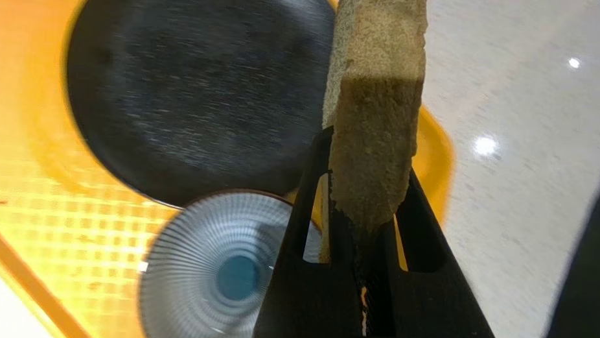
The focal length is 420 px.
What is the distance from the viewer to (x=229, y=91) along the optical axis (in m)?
0.301

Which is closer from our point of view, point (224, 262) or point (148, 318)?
point (148, 318)

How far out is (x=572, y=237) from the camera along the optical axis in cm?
34.9

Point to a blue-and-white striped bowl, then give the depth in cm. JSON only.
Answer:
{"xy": [209, 278], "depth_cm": 28.6}

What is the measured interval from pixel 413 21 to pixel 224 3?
0.851ft

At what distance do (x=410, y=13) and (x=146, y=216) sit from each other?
25.5 centimetres

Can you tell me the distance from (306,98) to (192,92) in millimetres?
82

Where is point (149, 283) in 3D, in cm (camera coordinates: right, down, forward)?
(-8.6, 6.5, 24.0)

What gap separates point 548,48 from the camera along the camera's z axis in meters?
0.364

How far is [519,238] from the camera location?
34.1cm

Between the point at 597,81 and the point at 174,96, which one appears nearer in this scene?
the point at 174,96

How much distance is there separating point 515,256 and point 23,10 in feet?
1.370

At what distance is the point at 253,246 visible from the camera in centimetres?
29.1

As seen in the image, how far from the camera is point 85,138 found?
10.89 inches

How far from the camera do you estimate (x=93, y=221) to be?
28.4 cm

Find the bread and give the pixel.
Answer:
(380, 45)

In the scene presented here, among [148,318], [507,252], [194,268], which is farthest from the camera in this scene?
[507,252]

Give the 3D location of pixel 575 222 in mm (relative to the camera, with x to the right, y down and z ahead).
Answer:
(238, 46, 351)

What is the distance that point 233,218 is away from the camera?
270mm

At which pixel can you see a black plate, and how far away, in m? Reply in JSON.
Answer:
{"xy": [195, 69], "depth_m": 0.300}
